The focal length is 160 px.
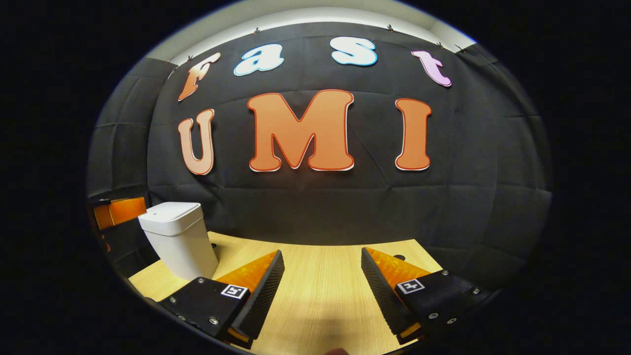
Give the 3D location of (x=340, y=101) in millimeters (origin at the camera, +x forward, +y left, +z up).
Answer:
(467, -87, 308)

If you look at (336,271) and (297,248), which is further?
(297,248)

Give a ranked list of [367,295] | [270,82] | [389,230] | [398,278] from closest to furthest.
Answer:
[398,278] < [367,295] < [270,82] < [389,230]

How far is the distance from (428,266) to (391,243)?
23.6 cm

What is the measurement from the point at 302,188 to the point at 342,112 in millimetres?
332

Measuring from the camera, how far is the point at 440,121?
0.470 m

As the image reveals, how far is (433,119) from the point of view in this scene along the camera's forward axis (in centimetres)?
47.1

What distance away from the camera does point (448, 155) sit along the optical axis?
508 mm

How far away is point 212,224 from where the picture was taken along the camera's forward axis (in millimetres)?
620

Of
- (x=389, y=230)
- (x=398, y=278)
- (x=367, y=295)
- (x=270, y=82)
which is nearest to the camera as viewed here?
(x=398, y=278)

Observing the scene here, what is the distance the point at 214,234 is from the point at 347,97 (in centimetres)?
95.9

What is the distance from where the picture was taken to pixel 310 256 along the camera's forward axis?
0.594 m

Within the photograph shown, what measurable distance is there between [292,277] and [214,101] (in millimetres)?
840

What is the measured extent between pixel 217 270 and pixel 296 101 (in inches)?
30.25

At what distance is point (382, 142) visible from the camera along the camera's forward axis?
0.506m

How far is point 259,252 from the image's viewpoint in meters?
0.619

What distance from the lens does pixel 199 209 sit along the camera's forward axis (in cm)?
41.7

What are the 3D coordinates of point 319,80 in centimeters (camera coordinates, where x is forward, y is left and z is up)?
(45.4, -1.8, 40.9)

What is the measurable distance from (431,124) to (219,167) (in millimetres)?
895

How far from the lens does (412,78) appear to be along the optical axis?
427 millimetres

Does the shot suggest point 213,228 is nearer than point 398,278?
No

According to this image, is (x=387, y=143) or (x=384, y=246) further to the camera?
(x=384, y=246)

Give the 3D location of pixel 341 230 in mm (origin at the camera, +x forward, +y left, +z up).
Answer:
(617, -111, -223)
